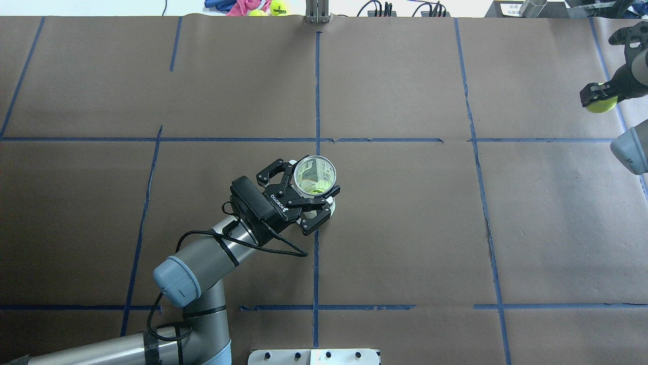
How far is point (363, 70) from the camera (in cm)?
97.8
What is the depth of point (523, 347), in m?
0.733
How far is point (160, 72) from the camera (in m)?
0.973
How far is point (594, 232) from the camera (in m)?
0.824
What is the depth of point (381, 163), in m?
0.880
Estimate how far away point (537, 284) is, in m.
0.785
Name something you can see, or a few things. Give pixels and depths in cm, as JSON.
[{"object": "steel cup", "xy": [529, 8], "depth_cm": 107.8}, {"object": "pink and blue cloth pile", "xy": [233, 7], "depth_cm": 115.9}]
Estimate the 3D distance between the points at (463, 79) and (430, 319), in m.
0.633
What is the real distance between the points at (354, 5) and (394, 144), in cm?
59.0
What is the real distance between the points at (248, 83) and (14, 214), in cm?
63.1
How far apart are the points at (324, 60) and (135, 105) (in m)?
0.518
